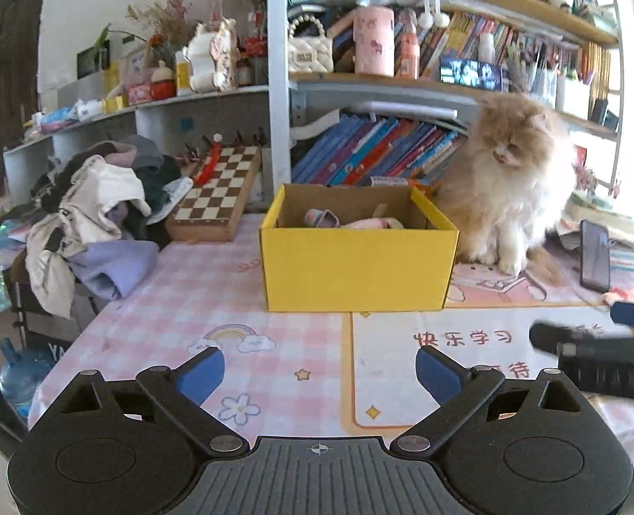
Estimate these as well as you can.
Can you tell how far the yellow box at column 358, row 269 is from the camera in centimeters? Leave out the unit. 37.7
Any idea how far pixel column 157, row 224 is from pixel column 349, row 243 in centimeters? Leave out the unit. 43.1
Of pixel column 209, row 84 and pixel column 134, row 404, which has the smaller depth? pixel column 134, row 404
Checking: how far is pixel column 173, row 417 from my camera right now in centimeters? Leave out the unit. 6.5
